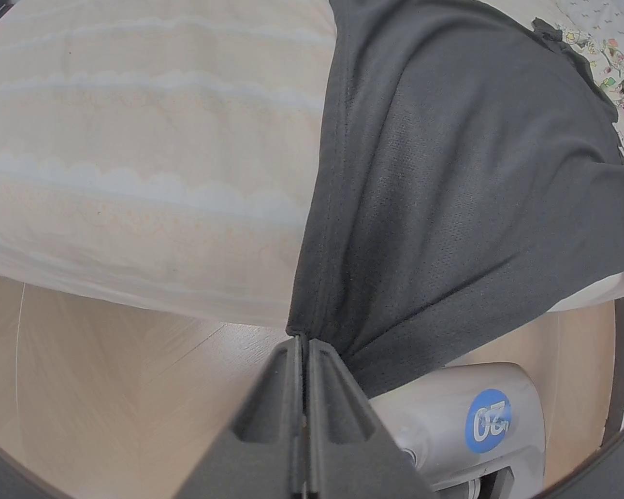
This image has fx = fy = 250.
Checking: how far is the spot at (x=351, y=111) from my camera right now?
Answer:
135 mm.
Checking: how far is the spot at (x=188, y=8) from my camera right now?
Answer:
148 mm.
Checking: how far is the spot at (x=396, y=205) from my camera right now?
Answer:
139 mm.
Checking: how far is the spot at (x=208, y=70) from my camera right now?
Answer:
134 mm.
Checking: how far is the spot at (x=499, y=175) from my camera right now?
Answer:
151 mm.
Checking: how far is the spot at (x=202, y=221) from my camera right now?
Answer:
122 mm.
